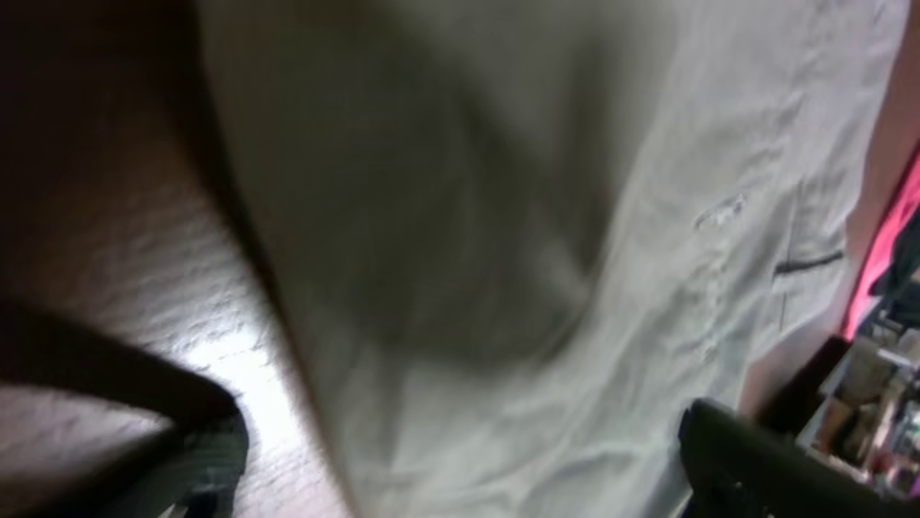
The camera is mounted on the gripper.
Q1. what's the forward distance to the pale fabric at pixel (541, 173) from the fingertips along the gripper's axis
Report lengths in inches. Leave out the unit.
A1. 2.0

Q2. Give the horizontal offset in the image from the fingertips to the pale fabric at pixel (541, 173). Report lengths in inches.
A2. 0.9 right

